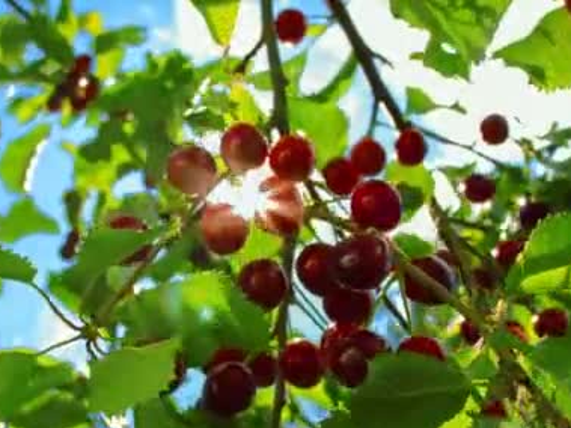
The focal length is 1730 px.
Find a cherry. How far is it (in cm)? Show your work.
Pixel: (360, 261)
Opposite edges: (330, 269), (390, 253)
Span in pixels = √((390 - 330)² + (269 - 253)²) = 62 px
Real span ≈ 1.9 cm
Depth = focal length · real span / span in pixels = 1730 · 1.9 / 62 = 53.0 cm
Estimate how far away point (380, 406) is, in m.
0.518
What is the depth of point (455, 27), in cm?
59.9
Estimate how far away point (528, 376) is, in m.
0.495
